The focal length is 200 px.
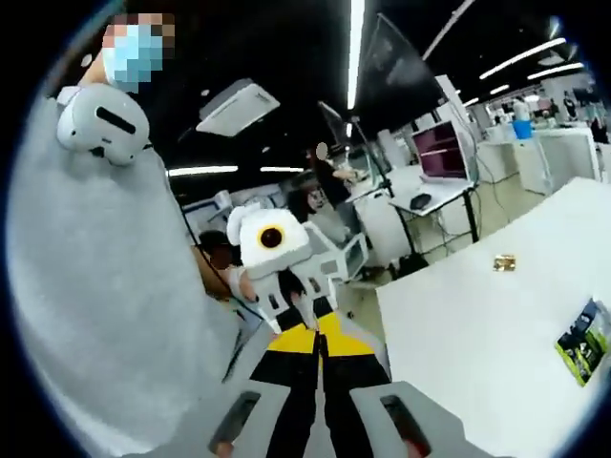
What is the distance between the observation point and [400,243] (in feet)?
5.79

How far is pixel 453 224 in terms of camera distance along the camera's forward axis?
1.75 metres

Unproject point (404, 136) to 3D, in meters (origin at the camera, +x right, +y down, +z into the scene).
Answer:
(2.322, -2.746, 4.586)

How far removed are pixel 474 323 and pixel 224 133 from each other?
121.27 inches

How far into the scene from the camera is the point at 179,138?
213.3 cm

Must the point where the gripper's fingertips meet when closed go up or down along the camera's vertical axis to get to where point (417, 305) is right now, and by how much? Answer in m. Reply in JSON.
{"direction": "down", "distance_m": 0.096}

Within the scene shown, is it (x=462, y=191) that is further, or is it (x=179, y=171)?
(x=179, y=171)

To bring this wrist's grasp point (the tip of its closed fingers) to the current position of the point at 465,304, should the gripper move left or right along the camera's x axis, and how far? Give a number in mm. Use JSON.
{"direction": "right", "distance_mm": 289}

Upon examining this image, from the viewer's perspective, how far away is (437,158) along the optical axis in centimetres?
66.9

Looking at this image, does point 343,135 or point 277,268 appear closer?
point 277,268

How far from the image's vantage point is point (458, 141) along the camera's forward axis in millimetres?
493

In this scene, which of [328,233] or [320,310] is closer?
[320,310]

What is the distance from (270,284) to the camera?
20.4 centimetres

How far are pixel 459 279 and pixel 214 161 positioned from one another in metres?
4.41

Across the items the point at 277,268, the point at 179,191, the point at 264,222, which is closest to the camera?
the point at 264,222

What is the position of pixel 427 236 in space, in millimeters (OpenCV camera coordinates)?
(1222, -31, 2031)

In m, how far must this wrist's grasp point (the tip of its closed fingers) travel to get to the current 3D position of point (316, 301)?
0.05

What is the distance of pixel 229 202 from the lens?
14.550 feet

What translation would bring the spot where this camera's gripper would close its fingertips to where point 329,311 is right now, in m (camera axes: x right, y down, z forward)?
(-0.001, 0.007, 0.037)

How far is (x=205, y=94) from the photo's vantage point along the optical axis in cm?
143.9

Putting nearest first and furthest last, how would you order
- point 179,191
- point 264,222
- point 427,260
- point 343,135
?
1. point 264,222
2. point 343,135
3. point 427,260
4. point 179,191

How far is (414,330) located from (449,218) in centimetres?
185.3

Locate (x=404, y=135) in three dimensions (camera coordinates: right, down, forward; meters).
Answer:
(2.319, -2.768, 4.570)

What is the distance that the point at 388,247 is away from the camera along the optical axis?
1.81 meters

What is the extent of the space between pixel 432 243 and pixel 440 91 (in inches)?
70.75

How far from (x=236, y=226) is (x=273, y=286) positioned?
7.8 cm

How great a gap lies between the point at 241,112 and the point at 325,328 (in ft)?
8.88
